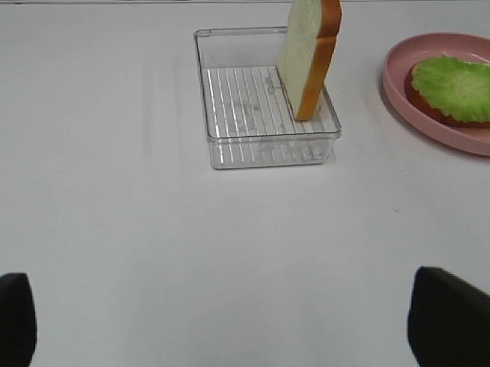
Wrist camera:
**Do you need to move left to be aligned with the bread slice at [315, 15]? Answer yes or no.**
No.

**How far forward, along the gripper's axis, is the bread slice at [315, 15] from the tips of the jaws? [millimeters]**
Approx. 382 mm.

